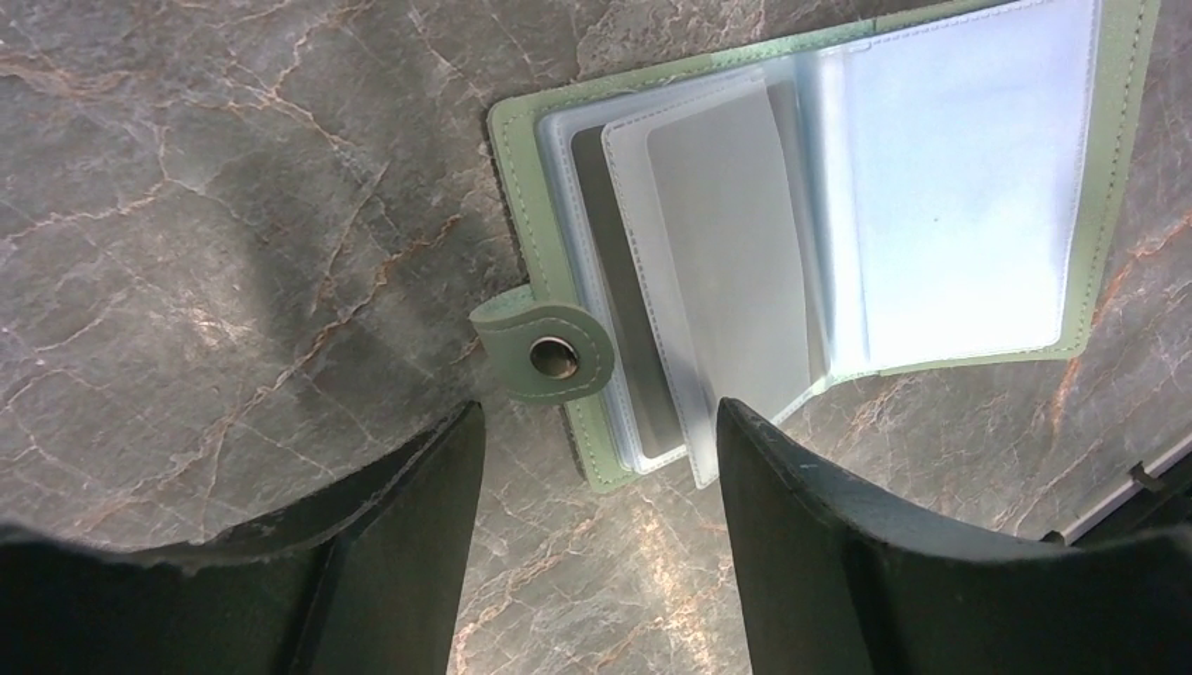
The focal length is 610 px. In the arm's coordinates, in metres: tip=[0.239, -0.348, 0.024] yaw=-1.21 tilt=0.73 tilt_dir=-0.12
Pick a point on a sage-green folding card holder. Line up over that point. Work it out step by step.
Sage-green folding card holder: pixel (813, 207)
Where the gripper would land: (578, 397)
Offset right in the image ≈ 0.069 m
Offset up in the image ≈ 0.049 m
Image right, in the arm's axes = (cos(yaw), sin(yaw)) = (cos(-1.21), sin(-1.21)) = (0.353, -0.936)
Image up, in the arm's axes = (-sin(yaw), cos(yaw)) = (0.936, 0.353)
Move = offset right × image right + offset up × image up = 0.069 × (0.353, -0.936) + 0.049 × (0.936, 0.353) = (0.070, -0.047) m
Target = tip + move = (0.239, -0.348) + (0.070, -0.047) = (0.309, -0.395) m
Length of the move = √(0.070² + (-0.047)²) = 0.084 m
Lined up before moving (within 0.02 m)? 0.084 ≥ 0.02, so no
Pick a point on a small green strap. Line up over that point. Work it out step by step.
Small green strap: pixel (519, 322)
Where the gripper would land: (578, 397)
Offset right in the image ≈ -0.017 m
Offset up in the image ≈ 0.025 m
Image right, in the arm's axes = (cos(yaw), sin(yaw)) = (cos(-1.21), sin(-1.21)) = (0.353, -0.936)
Image up, in the arm's axes = (-sin(yaw), cos(yaw)) = (0.936, 0.353)
Move = offset right × image right + offset up × image up = -0.017 × (0.353, -0.936) + 0.025 × (0.936, 0.353) = (0.017, 0.025) m
Target = tip + move = (0.239, -0.348) + (0.017, 0.025) = (0.256, -0.323) m
Length of the move = √(0.017² + 0.025²) = 0.030 m
Lined up before moving (within 0.02 m)? 0.030 ≥ 0.02, so no
